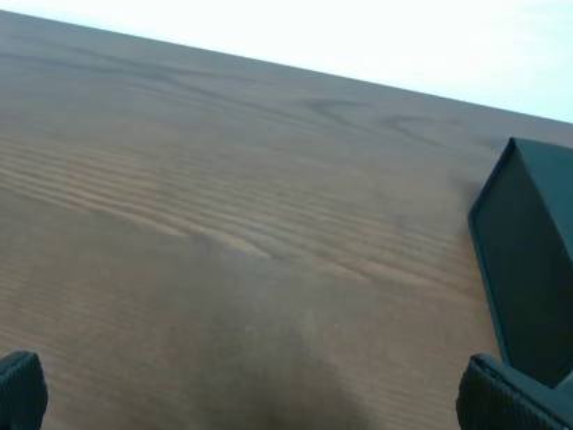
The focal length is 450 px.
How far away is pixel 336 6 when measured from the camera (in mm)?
572

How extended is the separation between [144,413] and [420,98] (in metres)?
0.49

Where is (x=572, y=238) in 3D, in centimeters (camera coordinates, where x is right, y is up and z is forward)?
(15.8, -1.3, 26.4)

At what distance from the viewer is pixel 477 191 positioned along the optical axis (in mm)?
438

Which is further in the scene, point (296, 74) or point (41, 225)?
point (296, 74)

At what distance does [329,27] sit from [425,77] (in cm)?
14.2

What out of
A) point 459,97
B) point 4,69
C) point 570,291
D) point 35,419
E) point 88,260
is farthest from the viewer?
point 459,97

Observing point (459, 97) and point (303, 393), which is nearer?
point (303, 393)

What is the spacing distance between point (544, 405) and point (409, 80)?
591 millimetres

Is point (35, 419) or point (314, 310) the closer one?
point (35, 419)

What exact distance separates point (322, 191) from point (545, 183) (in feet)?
0.54

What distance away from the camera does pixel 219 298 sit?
29.3cm

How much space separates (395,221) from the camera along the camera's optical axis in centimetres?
38.3

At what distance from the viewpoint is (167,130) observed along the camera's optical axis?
434 millimetres

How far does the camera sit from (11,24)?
0.57 metres

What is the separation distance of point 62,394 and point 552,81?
638mm

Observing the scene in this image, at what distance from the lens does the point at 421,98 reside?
58.3cm

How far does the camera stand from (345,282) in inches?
12.70

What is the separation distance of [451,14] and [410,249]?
1.164 feet

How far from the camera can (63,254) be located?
0.30m

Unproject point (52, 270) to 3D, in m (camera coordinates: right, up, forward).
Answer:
(-0.155, -0.036, 0.286)

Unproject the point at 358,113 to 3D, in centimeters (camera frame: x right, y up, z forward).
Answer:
(8.1, 11.5, 52.3)

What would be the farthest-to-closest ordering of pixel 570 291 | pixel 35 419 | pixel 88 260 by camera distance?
pixel 88 260
pixel 570 291
pixel 35 419
